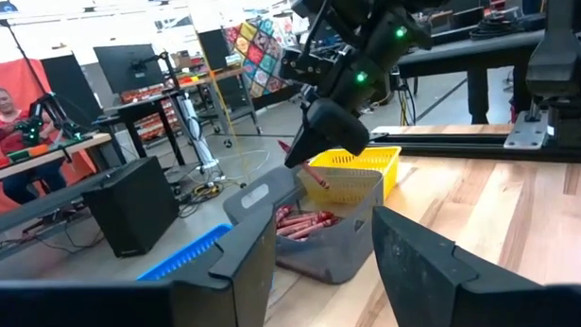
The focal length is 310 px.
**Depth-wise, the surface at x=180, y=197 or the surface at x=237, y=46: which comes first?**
the surface at x=180, y=197

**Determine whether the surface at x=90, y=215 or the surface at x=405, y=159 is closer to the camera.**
the surface at x=405, y=159

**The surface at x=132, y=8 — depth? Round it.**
459 cm

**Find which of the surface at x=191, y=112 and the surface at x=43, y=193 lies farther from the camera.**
the surface at x=191, y=112

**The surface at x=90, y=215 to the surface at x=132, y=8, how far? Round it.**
345 cm

